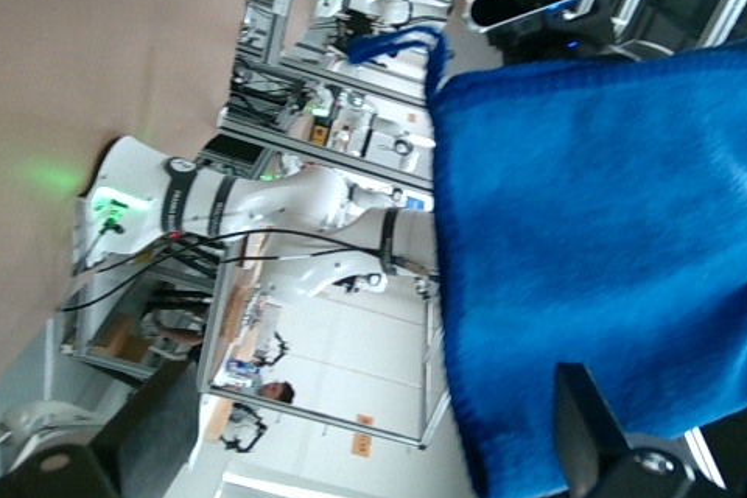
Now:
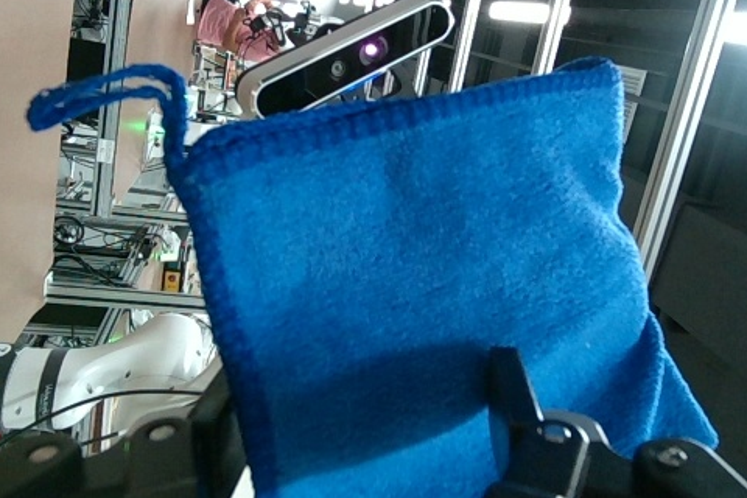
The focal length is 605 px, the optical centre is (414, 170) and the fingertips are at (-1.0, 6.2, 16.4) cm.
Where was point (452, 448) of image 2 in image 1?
[581, 330]
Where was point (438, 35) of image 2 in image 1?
out of view
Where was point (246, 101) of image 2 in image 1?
[460, 7]
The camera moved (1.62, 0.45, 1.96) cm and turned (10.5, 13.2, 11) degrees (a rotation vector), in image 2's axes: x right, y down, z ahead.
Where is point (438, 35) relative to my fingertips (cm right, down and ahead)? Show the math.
Match in image 1: out of view, so can't triangulate
Estimated depth ≈ 31.5 cm
Right of the camera = (x - centre x) · depth / focal length = (438 - 414) · 31.5 / 605 = 1.2 cm
Down from the camera = (y - centre y) · depth / focal length = (35 - 170) · 31.5 / 605 = -7.0 cm
From the fingertips = (right, down, depth) - fingertips = (1.2, -7.0, 31.5) - (-1.0, 6.2, 16.4) = (2.2, -13.2, 15.1) cm
Between the fingers? no
